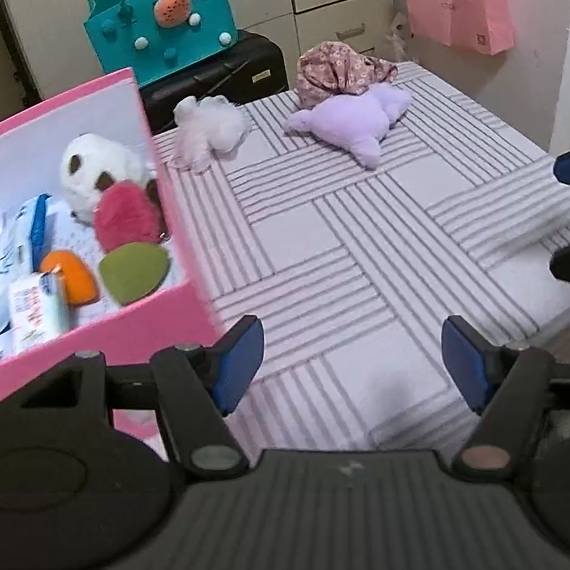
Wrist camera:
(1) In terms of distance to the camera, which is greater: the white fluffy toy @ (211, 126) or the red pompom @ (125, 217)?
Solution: the white fluffy toy
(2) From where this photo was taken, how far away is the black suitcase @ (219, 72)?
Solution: 0.905 m
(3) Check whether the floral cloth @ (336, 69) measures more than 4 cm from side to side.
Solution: yes
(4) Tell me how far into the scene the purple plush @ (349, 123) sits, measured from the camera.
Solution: 0.402 m
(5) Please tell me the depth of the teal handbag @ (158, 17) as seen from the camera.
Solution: 0.761 m
